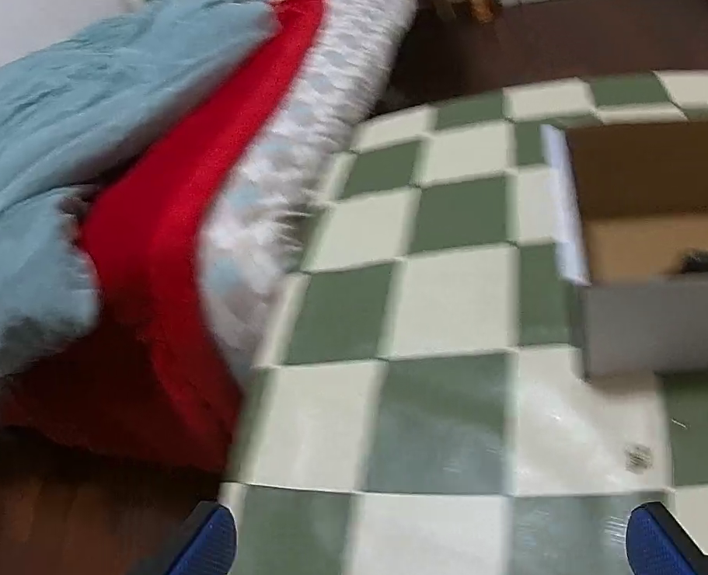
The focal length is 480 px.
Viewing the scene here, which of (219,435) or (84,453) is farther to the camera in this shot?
(84,453)

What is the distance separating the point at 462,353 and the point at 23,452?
1.597m

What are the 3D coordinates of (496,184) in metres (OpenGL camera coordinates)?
(0.102, 0.078, -0.337)

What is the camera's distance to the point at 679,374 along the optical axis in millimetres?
189

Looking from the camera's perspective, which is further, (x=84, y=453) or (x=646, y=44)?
(x=646, y=44)

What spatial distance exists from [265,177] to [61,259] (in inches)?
8.82

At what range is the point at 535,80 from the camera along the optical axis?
1.317 meters

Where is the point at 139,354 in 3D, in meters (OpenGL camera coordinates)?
(-0.229, -0.062, -0.467)

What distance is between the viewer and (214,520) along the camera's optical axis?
9.6cm

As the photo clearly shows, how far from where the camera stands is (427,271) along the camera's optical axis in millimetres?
306

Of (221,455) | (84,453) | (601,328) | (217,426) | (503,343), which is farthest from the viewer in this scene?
(84,453)

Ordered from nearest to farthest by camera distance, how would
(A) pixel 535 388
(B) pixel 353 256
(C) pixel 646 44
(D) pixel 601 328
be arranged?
(D) pixel 601 328, (A) pixel 535 388, (B) pixel 353 256, (C) pixel 646 44

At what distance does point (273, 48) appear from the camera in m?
0.744

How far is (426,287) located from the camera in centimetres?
29.7

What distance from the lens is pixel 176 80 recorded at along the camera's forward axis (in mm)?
641

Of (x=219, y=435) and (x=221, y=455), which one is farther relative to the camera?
(x=221, y=455)

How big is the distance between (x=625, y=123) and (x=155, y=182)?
464mm

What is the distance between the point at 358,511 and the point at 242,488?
7.9cm

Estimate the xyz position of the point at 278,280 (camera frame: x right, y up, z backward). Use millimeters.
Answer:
(-64, 7, -402)

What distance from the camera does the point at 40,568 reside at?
898mm

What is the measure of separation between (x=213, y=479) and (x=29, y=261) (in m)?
0.582

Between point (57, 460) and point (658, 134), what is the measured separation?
1.475m

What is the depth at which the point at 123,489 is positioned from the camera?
3.030 feet
